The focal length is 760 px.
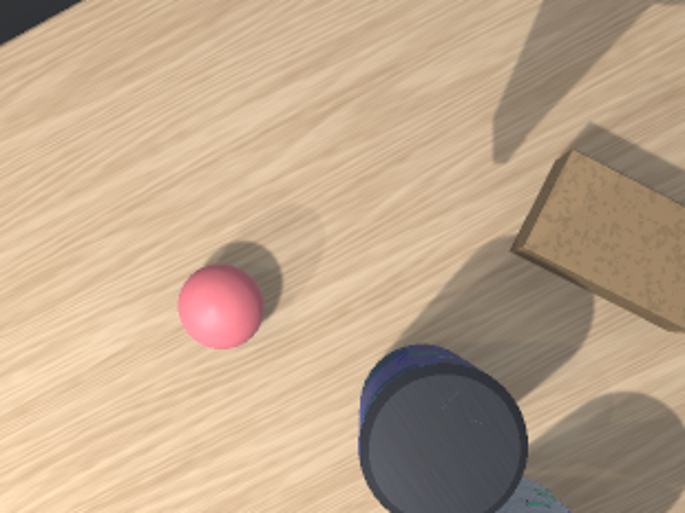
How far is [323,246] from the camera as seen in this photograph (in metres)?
0.408

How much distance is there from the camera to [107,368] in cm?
40.7

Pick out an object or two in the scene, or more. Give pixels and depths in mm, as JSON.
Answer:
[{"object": "box", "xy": [628, 244], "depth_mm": 366}, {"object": "can", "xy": [438, 438], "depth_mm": 280}, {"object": "ball", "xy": [222, 306], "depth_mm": 365}]

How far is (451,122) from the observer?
0.409 metres

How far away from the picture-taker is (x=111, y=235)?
16.19 inches

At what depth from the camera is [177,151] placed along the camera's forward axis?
0.413 metres

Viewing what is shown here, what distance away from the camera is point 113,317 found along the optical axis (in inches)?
16.09

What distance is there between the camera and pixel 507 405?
28.0cm
